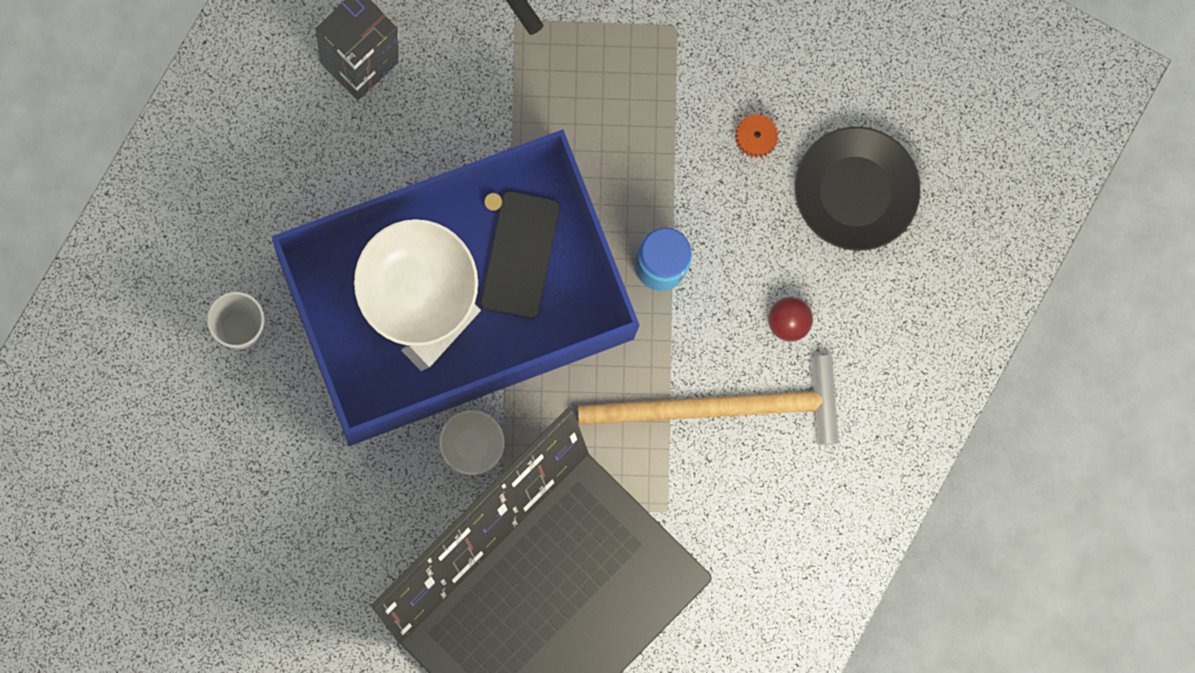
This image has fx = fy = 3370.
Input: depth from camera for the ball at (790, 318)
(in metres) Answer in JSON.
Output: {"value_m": 4.18}
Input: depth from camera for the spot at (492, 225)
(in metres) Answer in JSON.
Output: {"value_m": 4.23}
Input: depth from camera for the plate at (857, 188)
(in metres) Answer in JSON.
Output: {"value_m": 4.26}
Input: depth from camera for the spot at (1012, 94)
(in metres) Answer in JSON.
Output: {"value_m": 4.29}
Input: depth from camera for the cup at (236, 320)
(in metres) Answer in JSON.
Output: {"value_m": 4.19}
